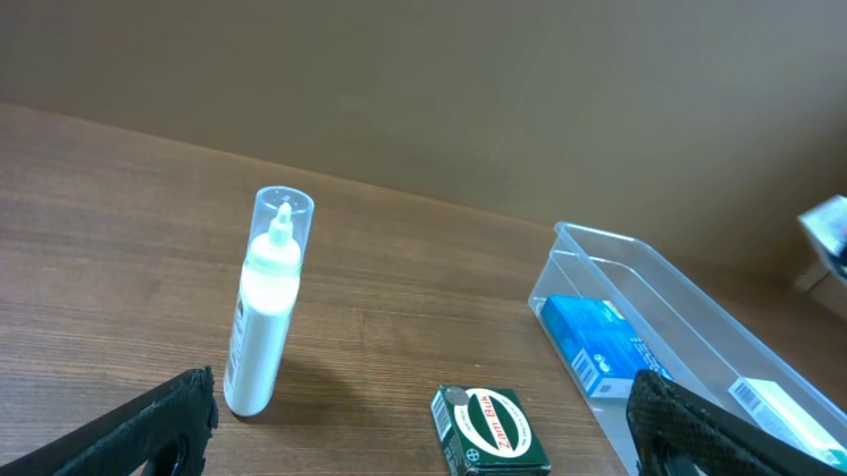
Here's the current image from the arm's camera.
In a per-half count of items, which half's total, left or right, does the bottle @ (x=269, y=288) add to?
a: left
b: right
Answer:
a
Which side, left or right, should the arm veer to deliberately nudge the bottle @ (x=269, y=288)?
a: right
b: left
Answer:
b
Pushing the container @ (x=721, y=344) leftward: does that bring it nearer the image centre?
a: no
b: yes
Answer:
b
